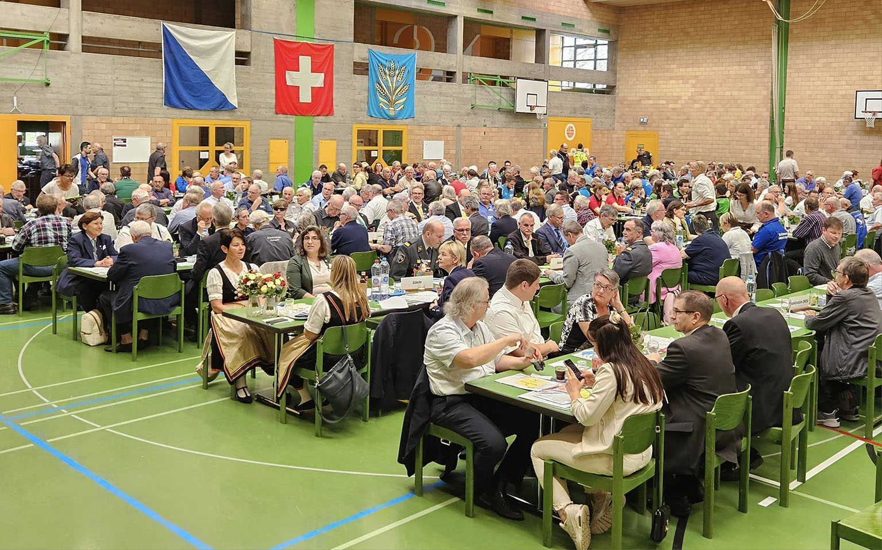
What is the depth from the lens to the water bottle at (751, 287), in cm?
773.8
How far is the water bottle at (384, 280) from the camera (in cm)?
769.1
